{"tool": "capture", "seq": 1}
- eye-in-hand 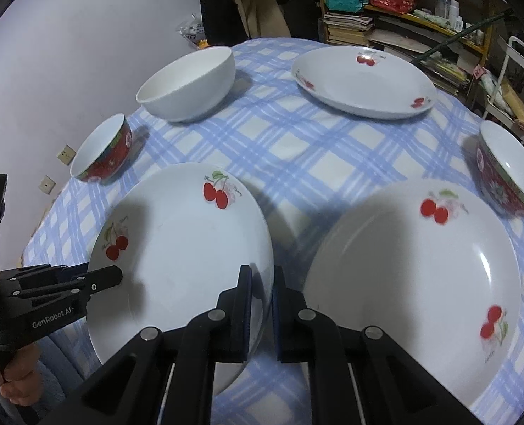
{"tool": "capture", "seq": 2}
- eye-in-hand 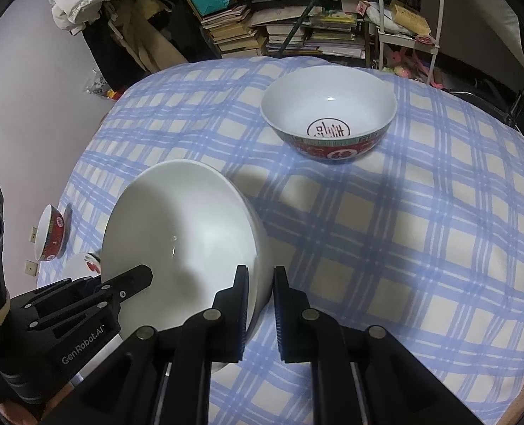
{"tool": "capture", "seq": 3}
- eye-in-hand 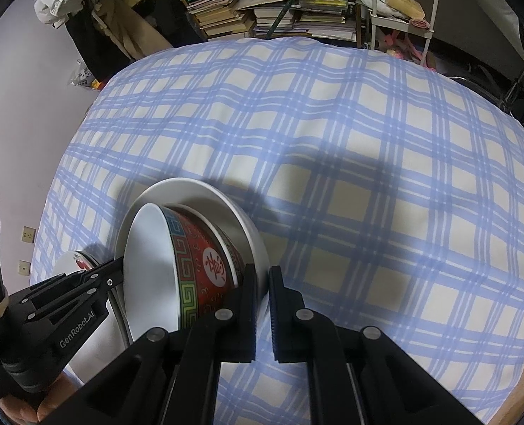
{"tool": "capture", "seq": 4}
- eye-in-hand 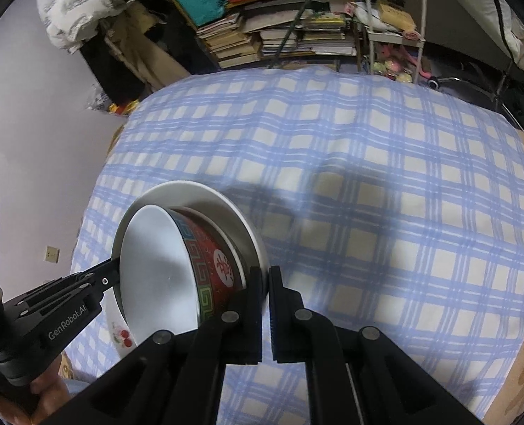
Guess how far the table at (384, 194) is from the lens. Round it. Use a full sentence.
The table at (384, 194) is at a depth of 21 cm.

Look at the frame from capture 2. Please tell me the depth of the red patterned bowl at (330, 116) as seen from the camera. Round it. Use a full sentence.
The camera is separated from the red patterned bowl at (330, 116) by 20 cm.

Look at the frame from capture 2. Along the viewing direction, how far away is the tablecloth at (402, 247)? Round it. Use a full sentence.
In camera coordinates, the tablecloth at (402, 247) has a depth of 14 cm.

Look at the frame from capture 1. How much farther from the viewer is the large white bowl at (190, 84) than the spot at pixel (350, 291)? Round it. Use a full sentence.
The offset in depth of the large white bowl at (190, 84) relative to the spot at pixel (350, 291) is 5 cm.

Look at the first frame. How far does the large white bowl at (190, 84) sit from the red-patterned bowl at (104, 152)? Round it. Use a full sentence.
The vector from the red-patterned bowl at (104, 152) to the large white bowl at (190, 84) has a length of 13 cm.

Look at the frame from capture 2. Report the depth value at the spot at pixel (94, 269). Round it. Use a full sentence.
From the lens, the spot at pixel (94, 269) is about 21 cm away.

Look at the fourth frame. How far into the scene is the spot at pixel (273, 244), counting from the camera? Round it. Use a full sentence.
The camera sees the spot at pixel (273, 244) at a depth of 24 cm.

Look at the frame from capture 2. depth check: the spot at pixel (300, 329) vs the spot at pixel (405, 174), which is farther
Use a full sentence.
Measured from the camera, the farther of the spot at pixel (300, 329) and the spot at pixel (405, 174) is the spot at pixel (405, 174).

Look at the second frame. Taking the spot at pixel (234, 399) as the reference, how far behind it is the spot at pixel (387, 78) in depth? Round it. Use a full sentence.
Compared with the spot at pixel (234, 399), the spot at pixel (387, 78) is farther from the lens by 6 cm.

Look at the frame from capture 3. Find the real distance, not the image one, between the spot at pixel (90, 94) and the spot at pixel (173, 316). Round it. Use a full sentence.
The real-world distance between the spot at pixel (90, 94) and the spot at pixel (173, 316) is approximately 130 cm.

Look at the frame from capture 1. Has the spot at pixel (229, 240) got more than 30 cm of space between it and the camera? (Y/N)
N

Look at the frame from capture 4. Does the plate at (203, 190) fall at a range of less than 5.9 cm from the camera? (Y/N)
N

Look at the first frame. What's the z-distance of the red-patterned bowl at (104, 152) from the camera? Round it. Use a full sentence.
The estimated depth of the red-patterned bowl at (104, 152) from the camera is 20 cm.

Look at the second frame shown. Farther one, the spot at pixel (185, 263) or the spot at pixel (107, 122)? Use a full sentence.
Comparing the spot at pixel (185, 263) with the spot at pixel (107, 122), the object at greater depth is the spot at pixel (107, 122).

